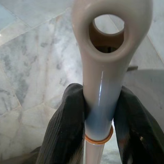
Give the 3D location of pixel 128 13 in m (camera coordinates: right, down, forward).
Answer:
(0.021, -0.031, 0.061)

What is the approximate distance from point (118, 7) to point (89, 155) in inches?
5.17

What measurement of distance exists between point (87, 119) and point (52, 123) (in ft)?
0.086

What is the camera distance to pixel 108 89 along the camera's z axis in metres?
0.068

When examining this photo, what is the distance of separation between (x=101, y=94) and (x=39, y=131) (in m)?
0.706

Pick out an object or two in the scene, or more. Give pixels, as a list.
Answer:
- pale beige handle [109,51]

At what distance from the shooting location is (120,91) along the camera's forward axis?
0.075 meters

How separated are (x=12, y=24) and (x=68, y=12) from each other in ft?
0.882

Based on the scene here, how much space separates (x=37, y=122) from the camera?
0.693m

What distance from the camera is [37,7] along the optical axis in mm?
640

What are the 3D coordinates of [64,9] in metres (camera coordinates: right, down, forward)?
(-0.079, -0.320, 0.623)

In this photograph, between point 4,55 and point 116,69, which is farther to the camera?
point 4,55

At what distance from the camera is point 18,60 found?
0.675 m

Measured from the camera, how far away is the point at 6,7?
2.164 ft

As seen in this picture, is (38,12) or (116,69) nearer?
(116,69)

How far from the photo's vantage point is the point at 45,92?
67.2 centimetres

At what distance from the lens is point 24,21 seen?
0.655 meters
